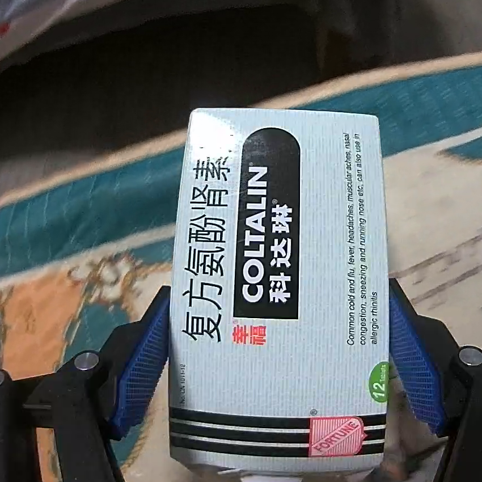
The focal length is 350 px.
What's the actual width across the COLTALIN box seen at (x=278, y=296)? No need to be exact. Write numbers in words. Seven centimetres
Depth estimate for the COLTALIN box seen at (x=278, y=296), please. No need to be exact. Write numbers in words. Ten centimetres
